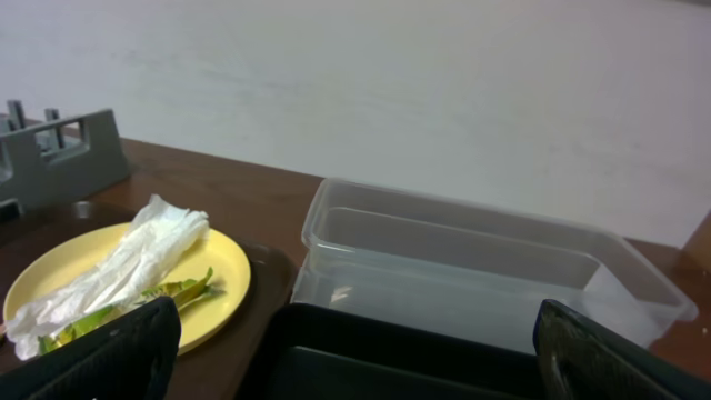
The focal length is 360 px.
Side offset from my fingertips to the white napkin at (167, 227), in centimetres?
Something like 19.6 cm left.

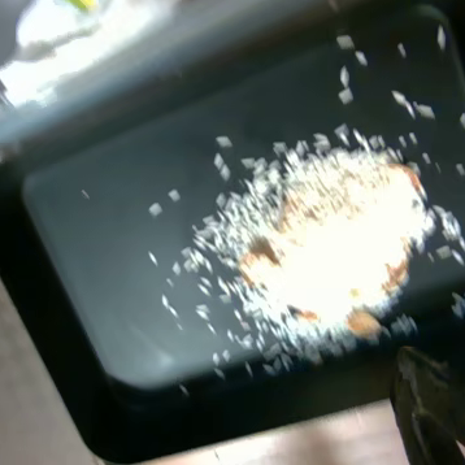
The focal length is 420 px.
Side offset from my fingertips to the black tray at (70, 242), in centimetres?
Something like 6.7 cm left.

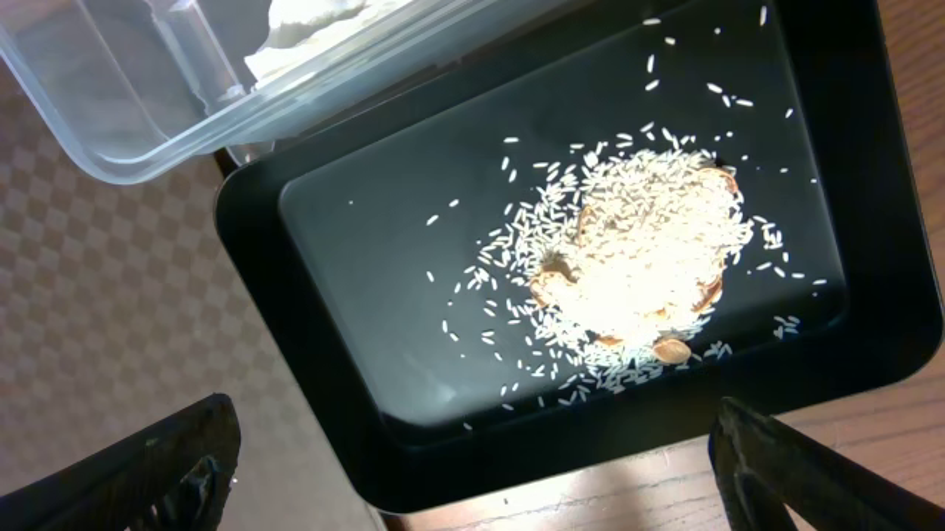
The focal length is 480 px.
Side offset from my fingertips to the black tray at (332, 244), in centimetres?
Something like 7.2 cm left.

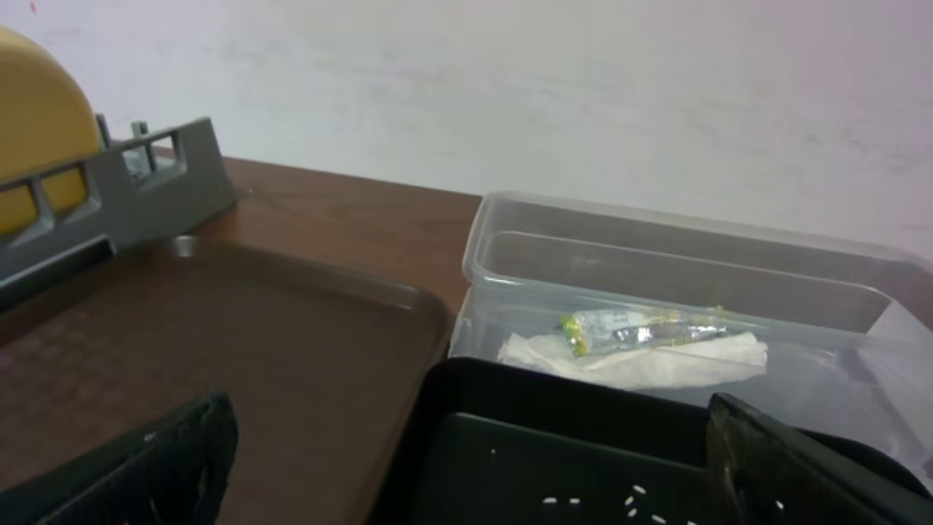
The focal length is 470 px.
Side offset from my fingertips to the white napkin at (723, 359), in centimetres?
Something like 18.7 cm right.

